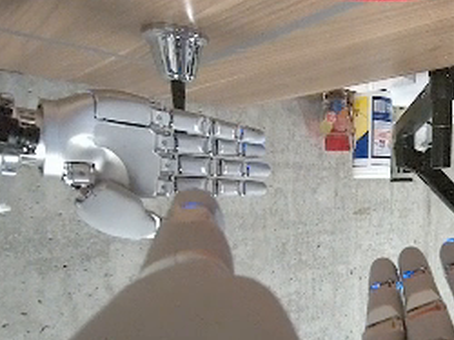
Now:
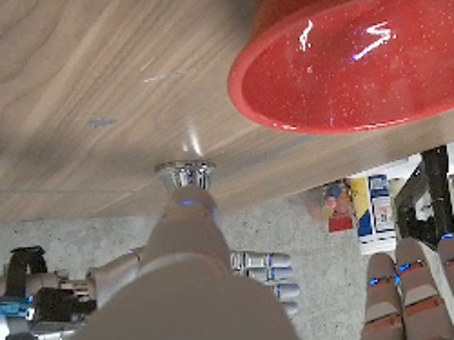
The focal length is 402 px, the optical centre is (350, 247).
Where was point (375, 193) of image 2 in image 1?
[377, 116]
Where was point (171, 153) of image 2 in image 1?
[159, 11]
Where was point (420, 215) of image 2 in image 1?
[419, 146]
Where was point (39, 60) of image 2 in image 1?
out of view
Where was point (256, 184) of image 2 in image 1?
[252, 75]
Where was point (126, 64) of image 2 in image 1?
out of view
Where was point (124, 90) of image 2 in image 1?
out of view
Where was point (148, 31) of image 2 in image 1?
out of view
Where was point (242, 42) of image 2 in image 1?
out of view
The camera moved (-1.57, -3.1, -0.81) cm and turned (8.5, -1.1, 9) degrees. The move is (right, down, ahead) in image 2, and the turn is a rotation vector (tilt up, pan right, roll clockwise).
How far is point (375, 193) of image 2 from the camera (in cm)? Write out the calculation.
In image 1: (377, 116)
Lens distortion: small, but non-square pixels can throw off triangulation
Depth by eye ≈ 110.7 cm
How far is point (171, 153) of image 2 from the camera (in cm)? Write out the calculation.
In image 1: (159, 11)
Lens distortion: small, but non-square pixels can throw off triangulation
Depth by eye ≈ 46.0 cm
